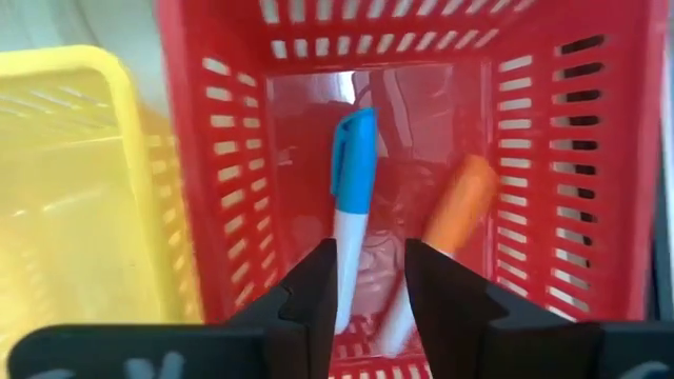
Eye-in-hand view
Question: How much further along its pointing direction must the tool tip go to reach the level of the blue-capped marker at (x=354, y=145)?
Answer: About 2.3 centimeters

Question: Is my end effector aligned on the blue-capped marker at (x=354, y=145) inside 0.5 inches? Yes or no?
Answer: No

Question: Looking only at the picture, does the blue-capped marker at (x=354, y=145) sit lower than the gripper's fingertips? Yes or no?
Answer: No

